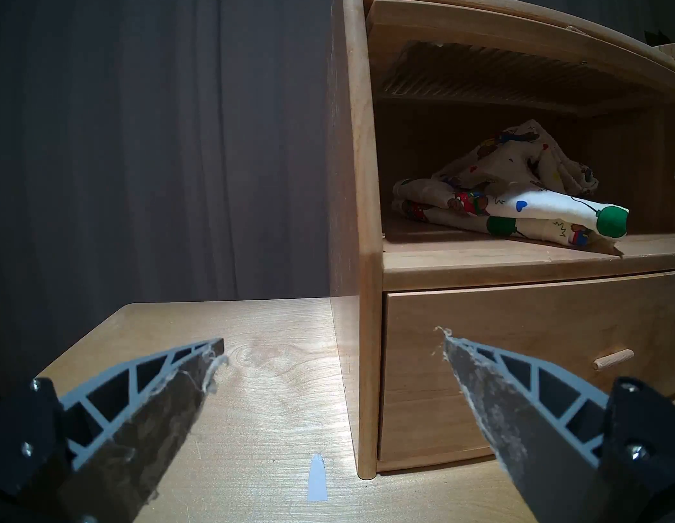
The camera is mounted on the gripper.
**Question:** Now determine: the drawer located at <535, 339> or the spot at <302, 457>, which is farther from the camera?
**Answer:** spot at <302, 457>

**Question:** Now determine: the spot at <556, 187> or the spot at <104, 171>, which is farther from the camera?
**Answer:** spot at <104, 171>

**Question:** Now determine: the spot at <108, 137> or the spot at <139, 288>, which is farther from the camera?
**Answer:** spot at <139, 288>

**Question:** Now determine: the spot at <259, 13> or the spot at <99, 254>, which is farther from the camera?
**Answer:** spot at <99, 254>

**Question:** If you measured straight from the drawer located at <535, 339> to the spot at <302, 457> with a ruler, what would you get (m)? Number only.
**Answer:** 0.204

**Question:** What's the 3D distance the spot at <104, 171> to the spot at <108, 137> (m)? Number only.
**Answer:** 0.114

